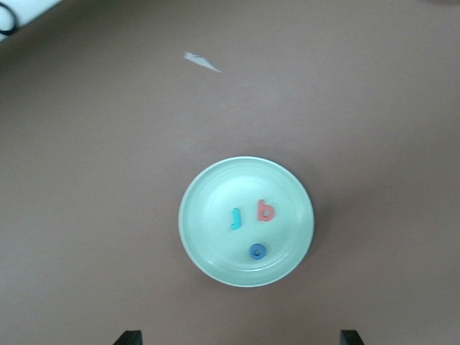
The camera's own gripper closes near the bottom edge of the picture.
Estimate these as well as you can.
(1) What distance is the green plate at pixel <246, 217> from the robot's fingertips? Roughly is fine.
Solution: approx 14 inches
